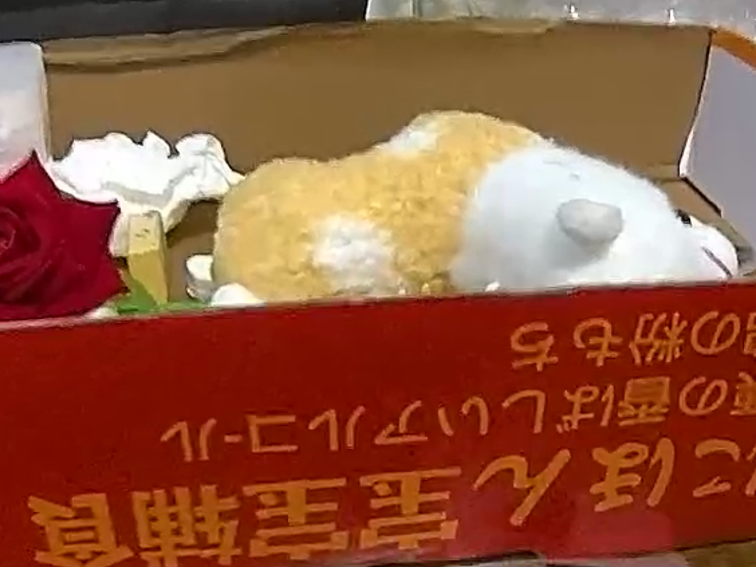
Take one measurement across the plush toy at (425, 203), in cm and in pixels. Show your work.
True size ≈ 11.8 cm
Edge pixels: (220, 213), (662, 193)
Apparent size = √((662 - 220)² + (213 - 193)²) = 442 px
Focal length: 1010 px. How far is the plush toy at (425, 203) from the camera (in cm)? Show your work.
Depth = focal length × true size / apparent size = 1010 × 11.8 / 442 = 27.0 cm
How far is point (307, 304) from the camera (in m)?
0.167
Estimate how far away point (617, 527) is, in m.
0.215
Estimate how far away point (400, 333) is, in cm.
17.4
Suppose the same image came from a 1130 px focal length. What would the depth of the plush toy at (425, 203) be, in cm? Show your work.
Depth = focal length × true size / apparent size = 1130 × 11.8 / 442 = 30.2 cm
